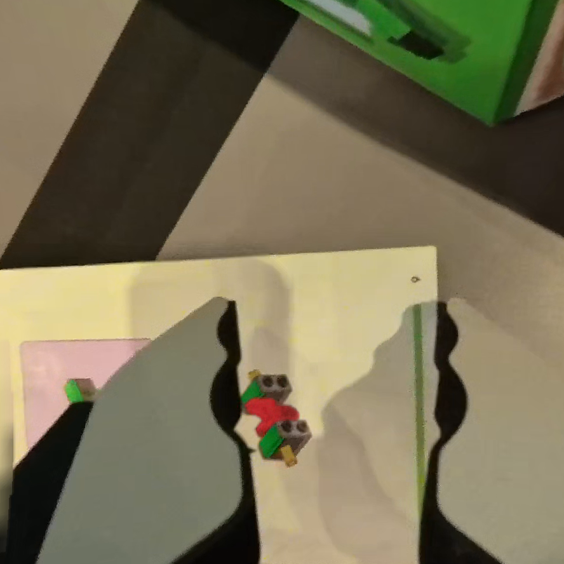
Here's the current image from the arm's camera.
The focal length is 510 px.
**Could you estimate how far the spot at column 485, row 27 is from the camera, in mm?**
The spot at column 485, row 27 sits about 99 mm away.

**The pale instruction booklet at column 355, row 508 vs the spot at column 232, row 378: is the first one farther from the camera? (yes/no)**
Yes.

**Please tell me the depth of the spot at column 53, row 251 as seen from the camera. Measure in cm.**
Maybe 18.4 cm.

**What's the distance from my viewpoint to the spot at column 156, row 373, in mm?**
It's 101 mm away.

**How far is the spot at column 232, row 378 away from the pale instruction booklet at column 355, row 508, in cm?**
Around 7.2 cm.

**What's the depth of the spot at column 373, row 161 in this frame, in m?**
Estimated at 0.153 m.

